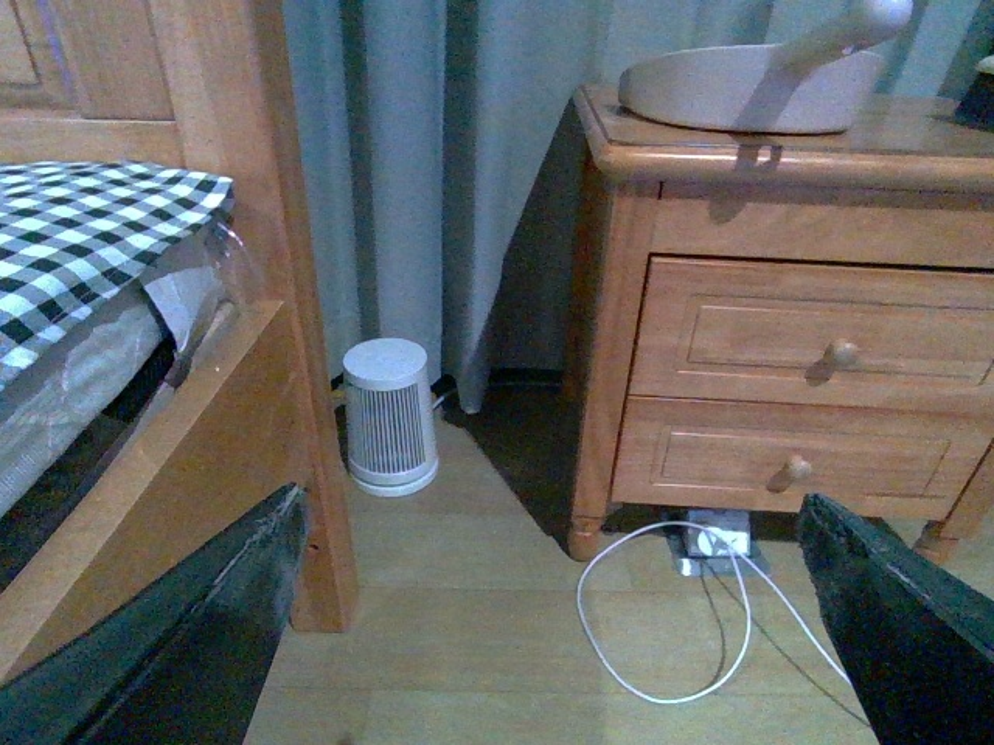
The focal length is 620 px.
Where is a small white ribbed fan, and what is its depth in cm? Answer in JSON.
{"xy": [389, 395], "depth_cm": 79.3}
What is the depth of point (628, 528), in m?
0.83
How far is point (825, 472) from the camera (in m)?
0.67
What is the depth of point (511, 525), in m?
0.84
